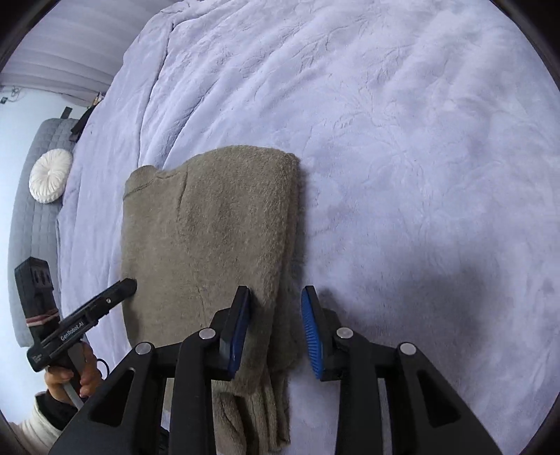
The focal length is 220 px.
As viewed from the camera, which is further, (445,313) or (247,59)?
(247,59)

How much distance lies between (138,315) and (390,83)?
321mm

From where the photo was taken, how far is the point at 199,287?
0.154 meters

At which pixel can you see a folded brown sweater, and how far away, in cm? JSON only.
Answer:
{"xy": [210, 228], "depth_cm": 15.5}

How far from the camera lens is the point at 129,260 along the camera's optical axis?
21.0 cm

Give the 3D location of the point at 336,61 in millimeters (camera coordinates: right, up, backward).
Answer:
(54, 155, -135)

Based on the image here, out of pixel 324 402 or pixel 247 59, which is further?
pixel 247 59

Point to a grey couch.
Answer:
(32, 231)

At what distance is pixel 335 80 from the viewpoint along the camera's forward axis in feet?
0.450

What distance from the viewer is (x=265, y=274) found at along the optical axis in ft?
0.422

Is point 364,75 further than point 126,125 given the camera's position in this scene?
No

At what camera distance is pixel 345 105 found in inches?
5.31

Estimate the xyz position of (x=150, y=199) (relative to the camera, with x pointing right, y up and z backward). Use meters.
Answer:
(-0.143, 0.044, -0.214)

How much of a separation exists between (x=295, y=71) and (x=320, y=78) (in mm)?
29

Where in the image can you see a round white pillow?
(49, 175)

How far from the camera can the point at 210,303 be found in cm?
14.7

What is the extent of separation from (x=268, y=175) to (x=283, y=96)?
8.6 centimetres

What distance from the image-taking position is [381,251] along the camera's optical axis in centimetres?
12.2

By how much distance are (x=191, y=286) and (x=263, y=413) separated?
117mm

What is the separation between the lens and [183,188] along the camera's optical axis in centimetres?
17.9

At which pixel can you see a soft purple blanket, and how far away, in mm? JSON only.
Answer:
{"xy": [403, 147], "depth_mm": 120}
